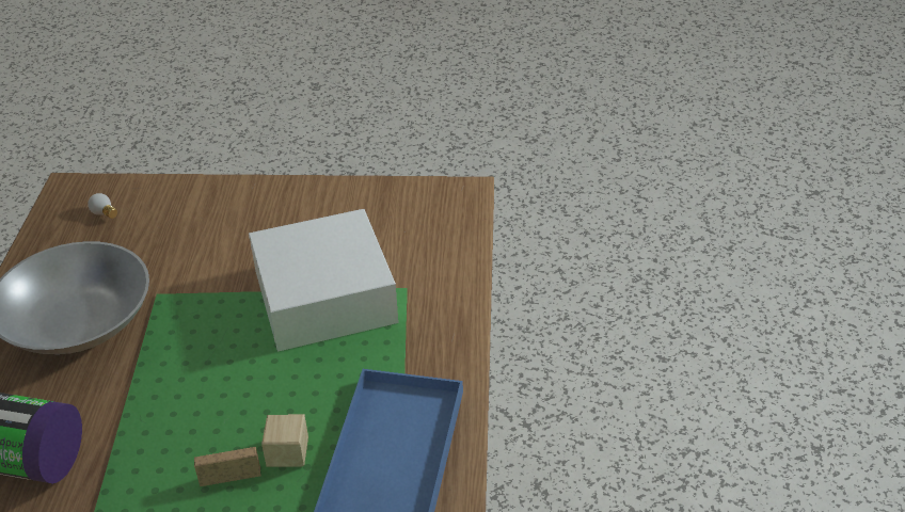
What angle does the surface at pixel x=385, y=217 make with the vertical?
90 degrees
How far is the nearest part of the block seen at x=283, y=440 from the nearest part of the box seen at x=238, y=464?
0.005 metres
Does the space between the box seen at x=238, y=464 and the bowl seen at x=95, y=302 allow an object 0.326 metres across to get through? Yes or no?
no
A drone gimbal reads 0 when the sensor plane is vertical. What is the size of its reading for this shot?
41 degrees
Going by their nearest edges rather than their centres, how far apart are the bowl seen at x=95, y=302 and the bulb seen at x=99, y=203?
0.084 metres
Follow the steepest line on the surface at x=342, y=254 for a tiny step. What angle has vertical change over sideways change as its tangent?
0 degrees
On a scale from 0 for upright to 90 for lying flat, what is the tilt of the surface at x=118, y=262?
36 degrees
